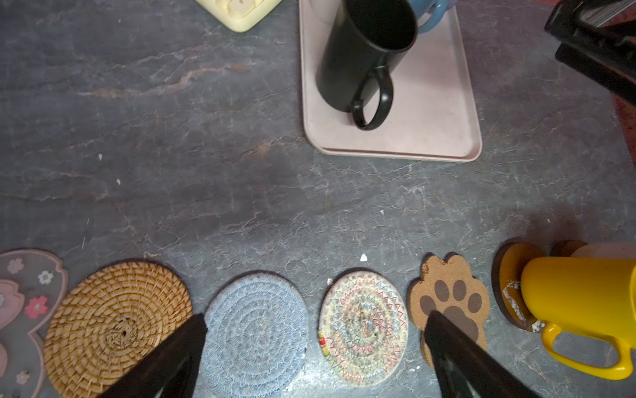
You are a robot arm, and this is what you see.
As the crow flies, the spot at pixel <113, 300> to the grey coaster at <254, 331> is 124 mm.
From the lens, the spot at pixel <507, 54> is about 414 mm away.
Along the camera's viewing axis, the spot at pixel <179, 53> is 260 mm out.
